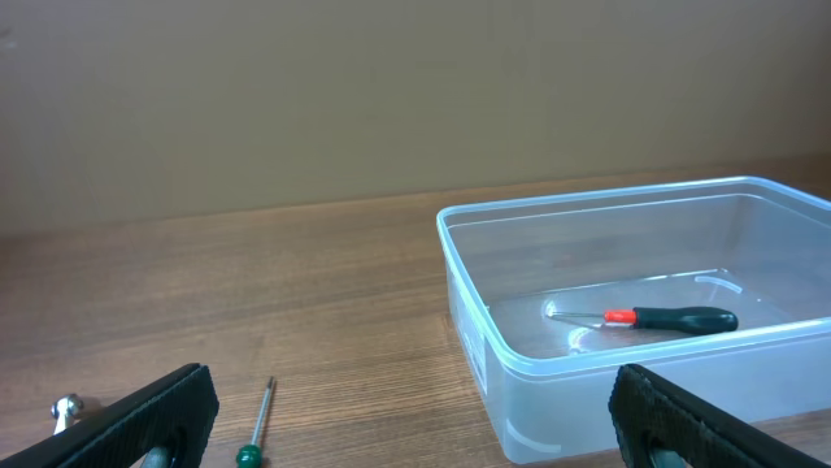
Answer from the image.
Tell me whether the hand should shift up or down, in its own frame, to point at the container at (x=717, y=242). down
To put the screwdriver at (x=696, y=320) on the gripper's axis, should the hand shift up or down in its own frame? down
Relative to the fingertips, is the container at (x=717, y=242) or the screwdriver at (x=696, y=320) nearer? the screwdriver
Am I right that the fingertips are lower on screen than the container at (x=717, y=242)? yes
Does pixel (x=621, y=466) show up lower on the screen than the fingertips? yes
